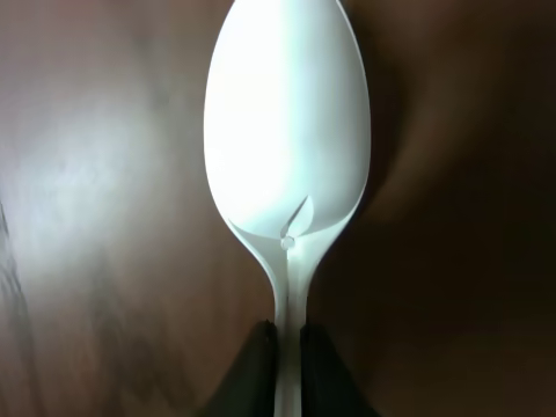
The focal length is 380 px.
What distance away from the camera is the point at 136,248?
5.30 inches

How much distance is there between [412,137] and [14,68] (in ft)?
0.434

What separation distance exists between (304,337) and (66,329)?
10.7 centimetres

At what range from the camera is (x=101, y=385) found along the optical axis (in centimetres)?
14.9

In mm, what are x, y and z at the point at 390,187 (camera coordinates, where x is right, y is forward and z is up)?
(40, 132, 8)

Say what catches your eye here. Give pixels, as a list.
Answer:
- white plastic spoon (286, 138)

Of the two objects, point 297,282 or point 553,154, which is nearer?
point 297,282

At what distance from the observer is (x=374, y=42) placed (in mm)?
120

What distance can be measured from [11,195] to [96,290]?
44 millimetres

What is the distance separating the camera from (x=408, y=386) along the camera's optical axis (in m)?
0.152

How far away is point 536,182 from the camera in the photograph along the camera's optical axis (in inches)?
5.22

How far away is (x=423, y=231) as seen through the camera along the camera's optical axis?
136 mm

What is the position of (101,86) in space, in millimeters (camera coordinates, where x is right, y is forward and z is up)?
(-57, 122, 40)

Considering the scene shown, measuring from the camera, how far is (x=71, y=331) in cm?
14.3

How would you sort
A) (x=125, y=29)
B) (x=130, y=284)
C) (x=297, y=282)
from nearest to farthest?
(x=297, y=282) < (x=125, y=29) < (x=130, y=284)

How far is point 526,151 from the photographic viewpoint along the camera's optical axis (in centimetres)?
13.0

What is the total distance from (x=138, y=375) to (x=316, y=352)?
10.4cm

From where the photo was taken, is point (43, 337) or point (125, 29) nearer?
point (125, 29)
